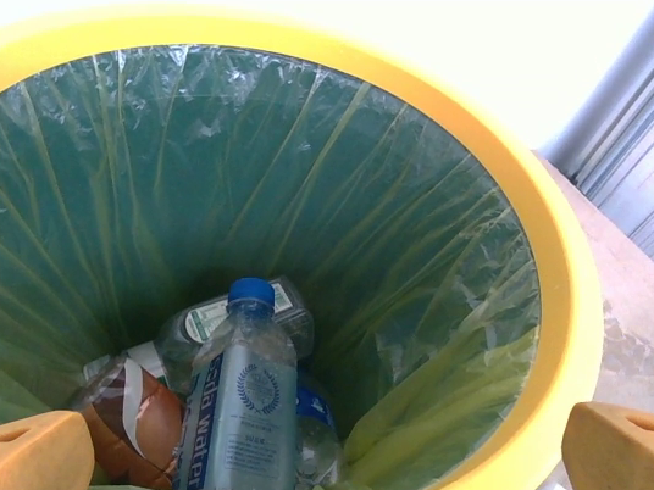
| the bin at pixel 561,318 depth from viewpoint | 6.9 in |
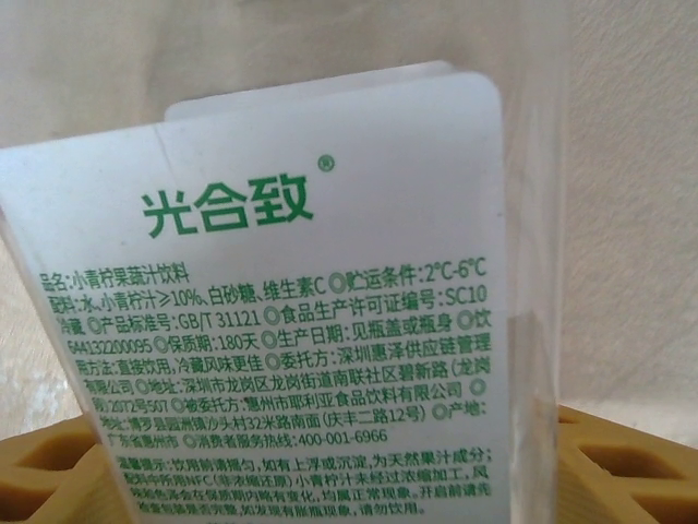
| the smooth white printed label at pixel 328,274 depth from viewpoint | 1.9 in |
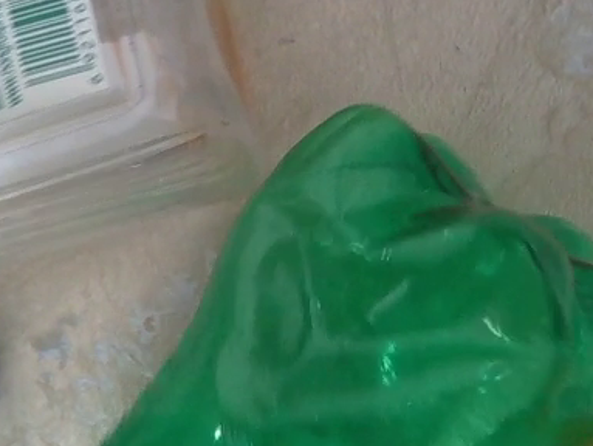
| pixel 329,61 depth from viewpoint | 4.9 in |
